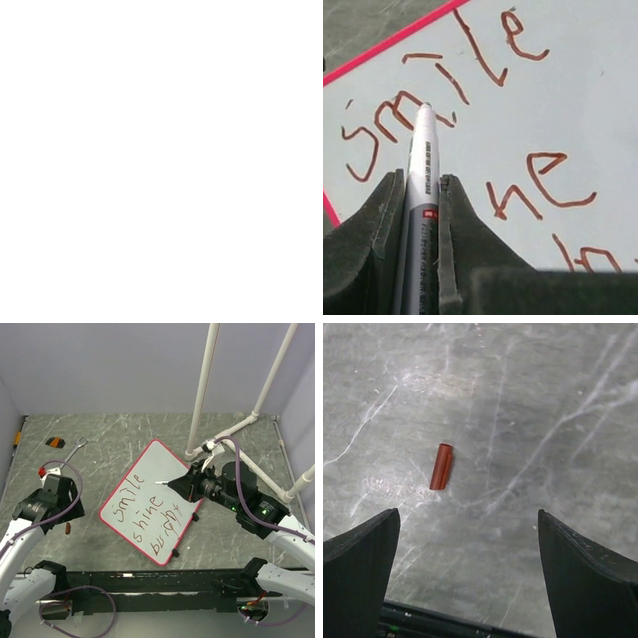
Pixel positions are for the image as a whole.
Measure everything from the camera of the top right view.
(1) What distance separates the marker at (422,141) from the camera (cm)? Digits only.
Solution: 16.0
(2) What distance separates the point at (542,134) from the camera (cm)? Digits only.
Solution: 31.9
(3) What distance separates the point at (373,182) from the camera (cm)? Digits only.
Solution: 34.6
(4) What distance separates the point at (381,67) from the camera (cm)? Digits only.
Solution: 32.8
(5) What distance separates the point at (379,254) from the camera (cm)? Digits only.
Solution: 8.7
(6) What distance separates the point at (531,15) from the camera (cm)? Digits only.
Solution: 30.4
